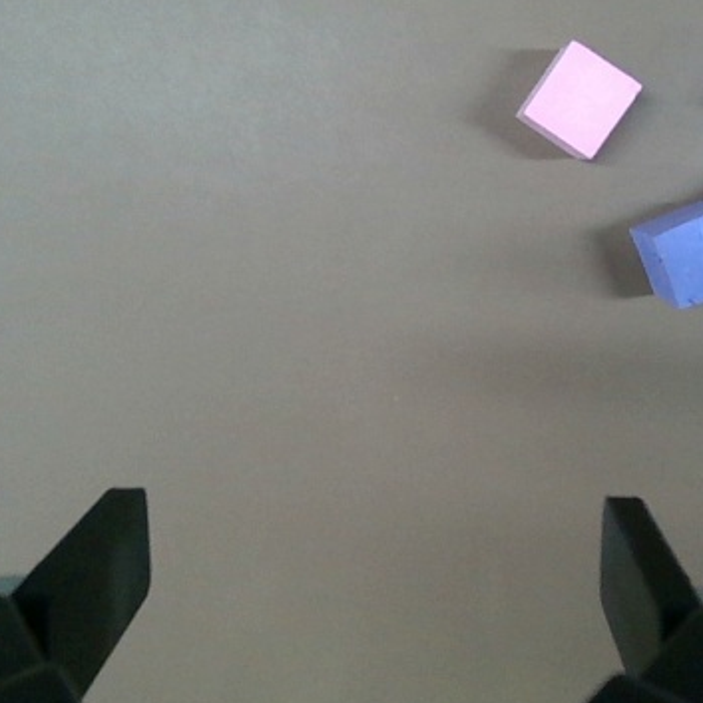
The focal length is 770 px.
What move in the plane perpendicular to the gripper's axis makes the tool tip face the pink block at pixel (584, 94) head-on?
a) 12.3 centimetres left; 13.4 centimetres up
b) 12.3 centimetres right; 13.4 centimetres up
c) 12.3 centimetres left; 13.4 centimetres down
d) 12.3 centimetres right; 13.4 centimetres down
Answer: b)
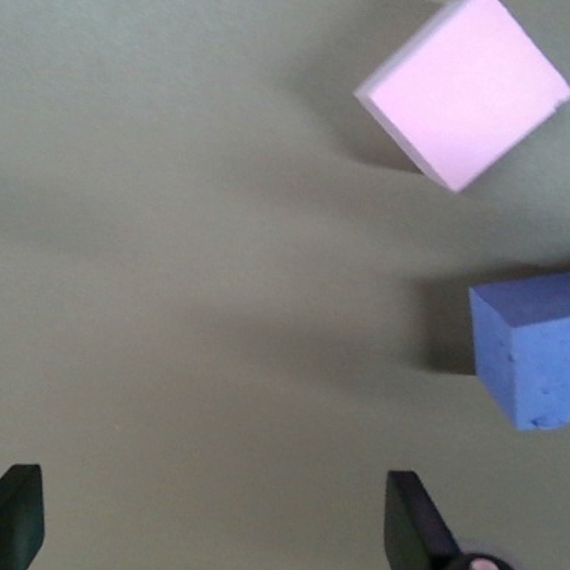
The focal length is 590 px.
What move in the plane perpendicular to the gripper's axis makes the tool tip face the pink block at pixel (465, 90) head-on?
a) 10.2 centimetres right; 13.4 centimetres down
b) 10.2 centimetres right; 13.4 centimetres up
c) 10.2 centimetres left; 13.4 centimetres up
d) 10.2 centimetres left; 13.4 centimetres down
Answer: b)
